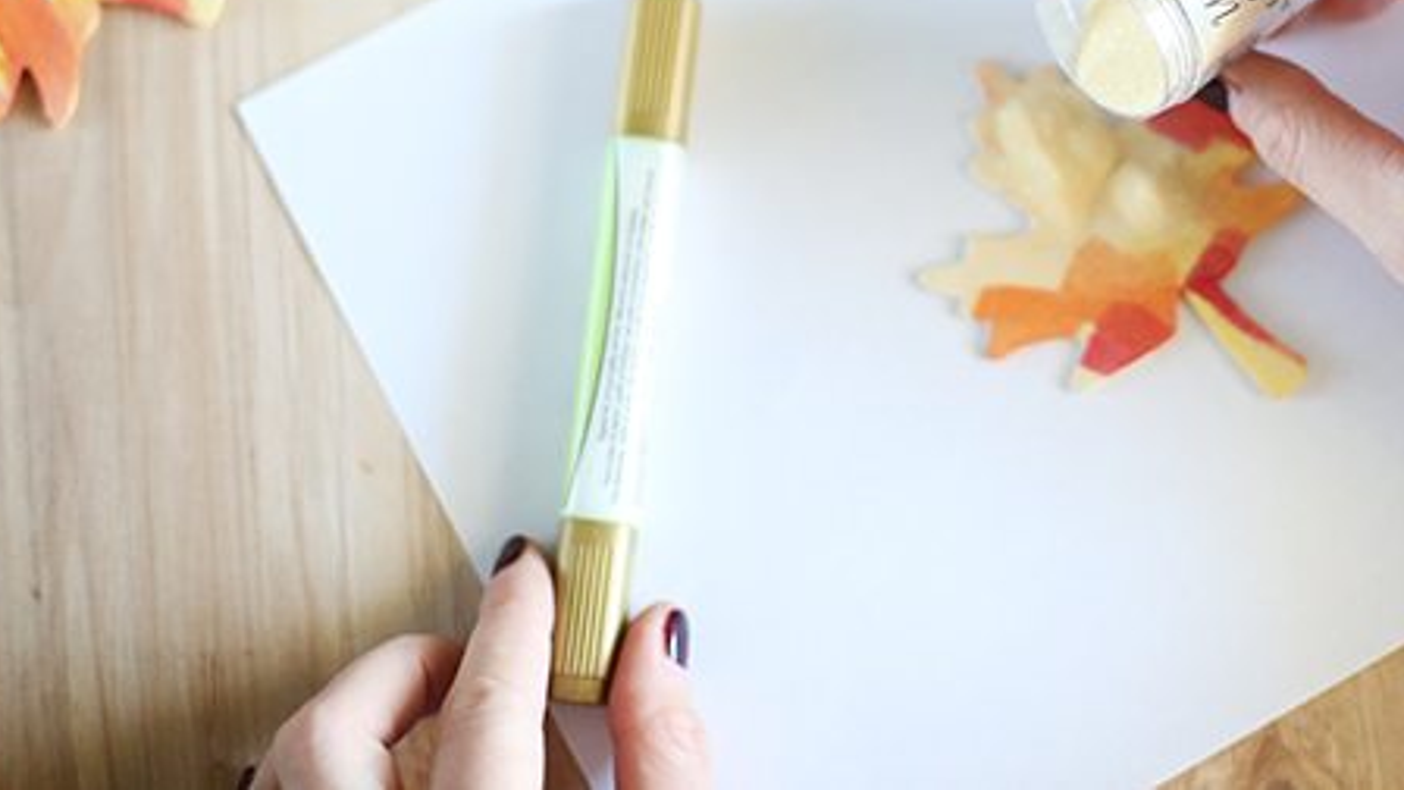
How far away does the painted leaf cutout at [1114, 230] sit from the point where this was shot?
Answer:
0.572m
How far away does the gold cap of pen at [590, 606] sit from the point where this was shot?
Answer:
0.552m
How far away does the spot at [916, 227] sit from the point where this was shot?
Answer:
0.573m
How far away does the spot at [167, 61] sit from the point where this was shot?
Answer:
0.578m
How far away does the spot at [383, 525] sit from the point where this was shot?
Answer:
0.566m
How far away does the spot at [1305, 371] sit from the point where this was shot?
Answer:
0.565m
